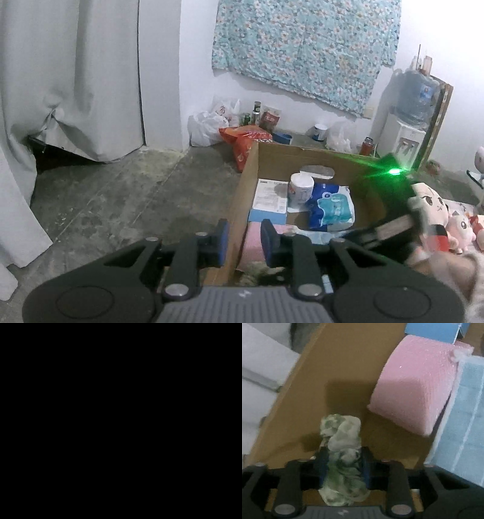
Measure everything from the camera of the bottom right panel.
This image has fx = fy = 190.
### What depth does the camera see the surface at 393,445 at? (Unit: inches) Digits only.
8.8

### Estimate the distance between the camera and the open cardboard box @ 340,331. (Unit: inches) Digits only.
7.1

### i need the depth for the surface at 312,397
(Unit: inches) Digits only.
7.1

